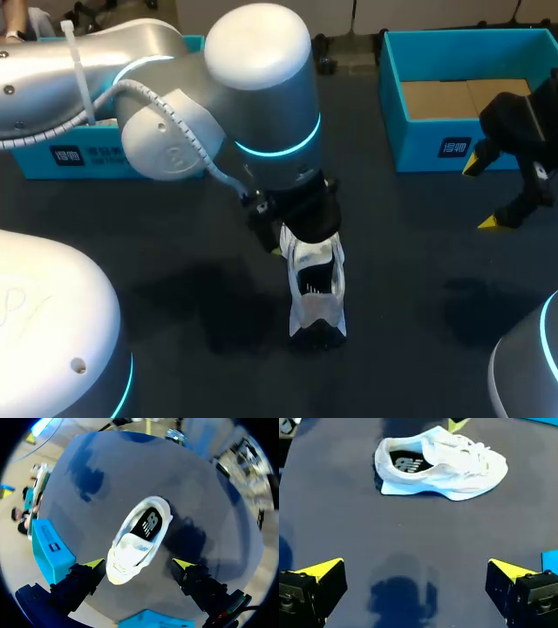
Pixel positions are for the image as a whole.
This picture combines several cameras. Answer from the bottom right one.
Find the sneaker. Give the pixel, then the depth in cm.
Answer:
(439, 461), 34.1 cm

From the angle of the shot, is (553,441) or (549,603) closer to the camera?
(549,603)

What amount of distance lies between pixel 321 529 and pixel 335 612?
0.594 ft

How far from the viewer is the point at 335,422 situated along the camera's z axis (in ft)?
1.480

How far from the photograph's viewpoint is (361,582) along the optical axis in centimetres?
37.9

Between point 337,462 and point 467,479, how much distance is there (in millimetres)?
300

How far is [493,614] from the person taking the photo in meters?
0.381

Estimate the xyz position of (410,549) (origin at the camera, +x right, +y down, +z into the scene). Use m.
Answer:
(-0.015, 0.054, 0.400)

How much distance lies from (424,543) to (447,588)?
0.348 feet

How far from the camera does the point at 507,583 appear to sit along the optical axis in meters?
0.093

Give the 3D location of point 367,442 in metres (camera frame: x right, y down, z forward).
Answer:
(-0.128, -0.195, 0.443)

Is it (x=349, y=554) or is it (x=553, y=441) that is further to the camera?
(x=553, y=441)

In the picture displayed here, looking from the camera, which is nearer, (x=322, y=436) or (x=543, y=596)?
(x=543, y=596)

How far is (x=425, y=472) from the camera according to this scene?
33.4 centimetres

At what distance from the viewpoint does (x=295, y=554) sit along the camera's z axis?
1.239 ft

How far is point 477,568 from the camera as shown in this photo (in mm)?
400

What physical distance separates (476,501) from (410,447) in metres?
0.187

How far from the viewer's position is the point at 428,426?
1.519 ft
